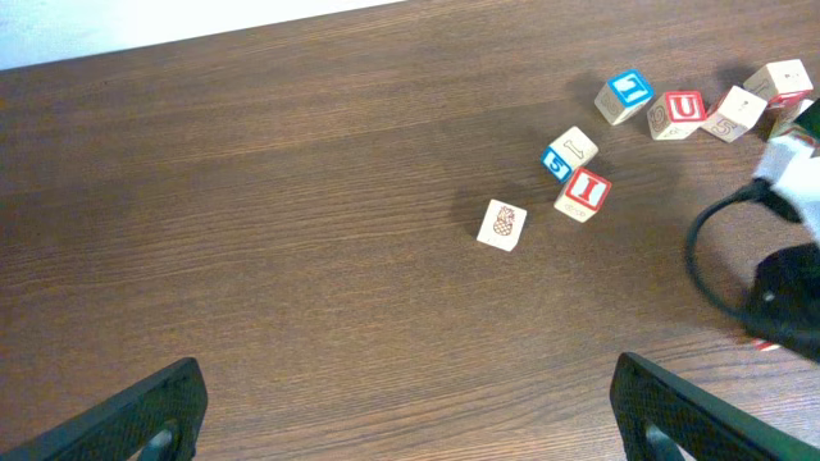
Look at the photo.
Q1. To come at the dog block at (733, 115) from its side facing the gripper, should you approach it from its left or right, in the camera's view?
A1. left

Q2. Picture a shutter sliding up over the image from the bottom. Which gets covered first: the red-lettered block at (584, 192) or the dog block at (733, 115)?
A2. the red-lettered block

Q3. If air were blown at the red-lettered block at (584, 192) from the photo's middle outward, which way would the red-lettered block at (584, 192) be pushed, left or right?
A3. right

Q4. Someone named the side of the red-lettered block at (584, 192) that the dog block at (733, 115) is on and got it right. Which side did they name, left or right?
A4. right

